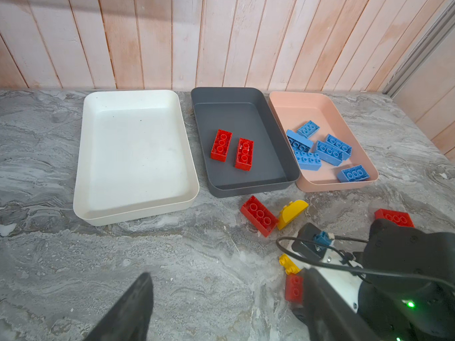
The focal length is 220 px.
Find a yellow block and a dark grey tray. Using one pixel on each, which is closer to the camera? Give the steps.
Yellow block: at (290, 211), depth: about 39.8 cm
Dark grey tray: at (235, 110), depth: about 57.3 cm
Depths: 39.8 < 57.3
Closer to the camera: yellow block
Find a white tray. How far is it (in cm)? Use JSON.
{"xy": [138, 179], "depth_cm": 40.9}
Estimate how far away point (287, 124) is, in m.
0.581
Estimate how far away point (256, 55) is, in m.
0.607
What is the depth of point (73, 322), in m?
0.281
